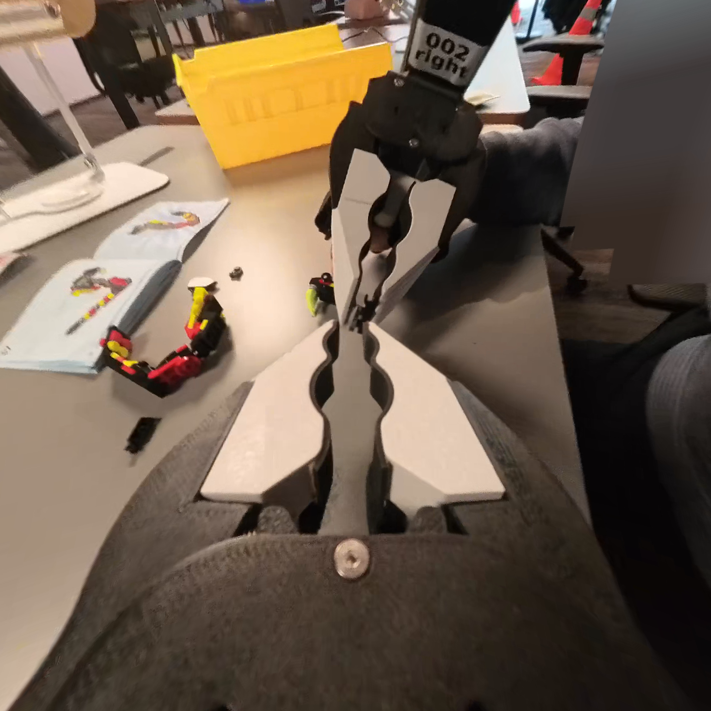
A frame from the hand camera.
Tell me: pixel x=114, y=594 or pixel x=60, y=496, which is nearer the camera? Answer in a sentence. That's pixel x=114, y=594.
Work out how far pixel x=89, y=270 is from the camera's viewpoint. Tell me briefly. Close to 28.0 cm.
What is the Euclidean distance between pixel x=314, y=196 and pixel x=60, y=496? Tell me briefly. About 36.6 cm, straight-line.
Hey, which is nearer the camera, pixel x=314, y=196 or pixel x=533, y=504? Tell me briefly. Closer: pixel x=533, y=504
